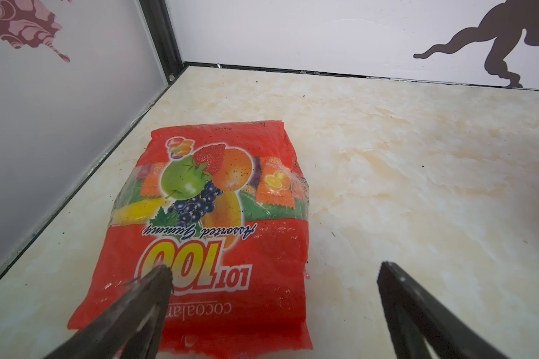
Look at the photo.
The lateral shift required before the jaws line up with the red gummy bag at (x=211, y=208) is 1.7 inches to the left.
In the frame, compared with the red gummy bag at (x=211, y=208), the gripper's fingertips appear lower.
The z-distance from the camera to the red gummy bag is 6.3 inches.
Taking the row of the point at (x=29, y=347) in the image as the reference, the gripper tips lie above it.
